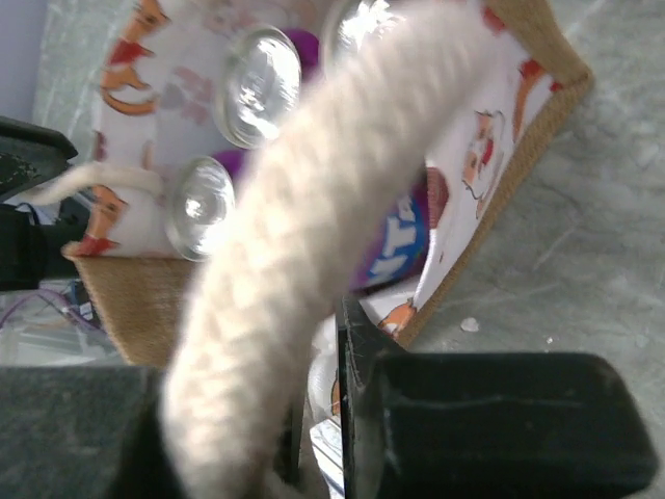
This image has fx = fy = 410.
So how much further back is point (96,49) than point (551,335), then, in centimeters? Answer: 26.2 centimeters.
Which is at a greater distance from the camera, point (556,276) or point (351,323)? Answer: Point (556,276).
Would you say point (524,239) is behind point (56,124), depth-wise, from the camera's view? Answer: No.
Find the depth of point (516,269). Answer in centimeters. Answer: 23.1 centimeters.
